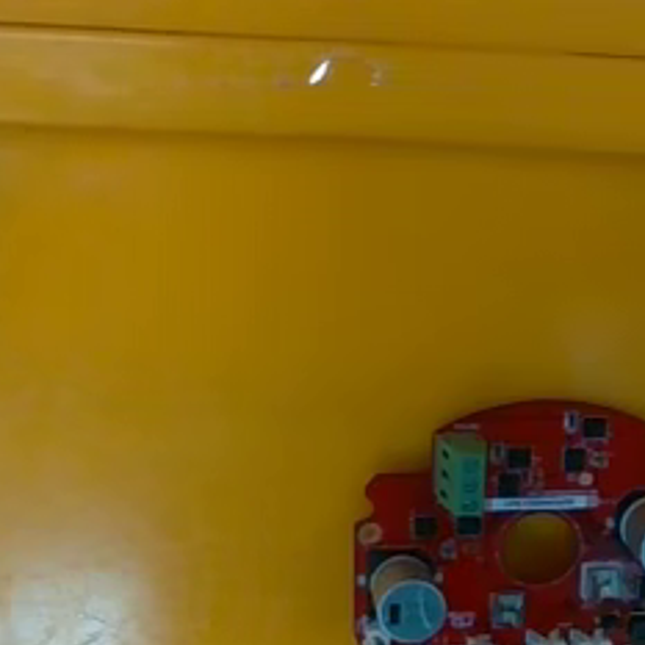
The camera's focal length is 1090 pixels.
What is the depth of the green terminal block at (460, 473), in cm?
26.3
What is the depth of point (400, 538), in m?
0.266
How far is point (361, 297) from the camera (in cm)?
25.0
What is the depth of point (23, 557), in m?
0.275
